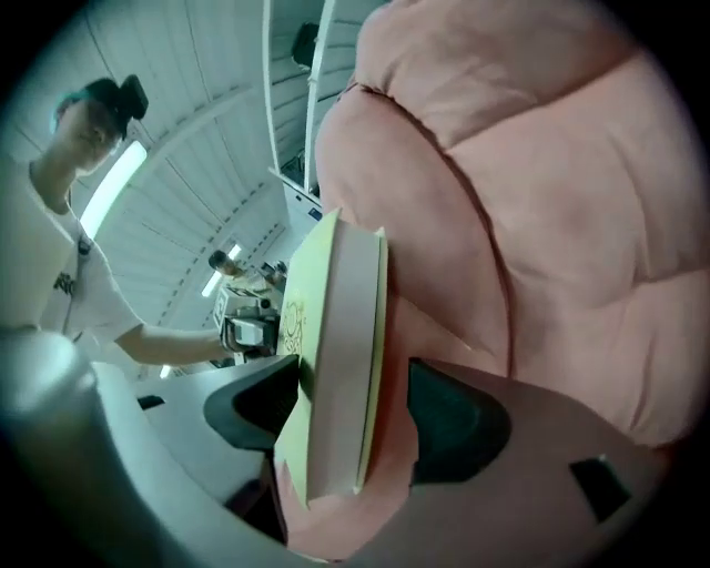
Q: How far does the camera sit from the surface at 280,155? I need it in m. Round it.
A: Approximately 1.40 meters.
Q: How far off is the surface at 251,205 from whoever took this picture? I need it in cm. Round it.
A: Depth: 277 centimeters.
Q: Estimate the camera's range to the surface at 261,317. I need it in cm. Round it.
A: It's roughly 28 centimeters from the lens.
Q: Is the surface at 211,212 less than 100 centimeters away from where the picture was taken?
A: Nope
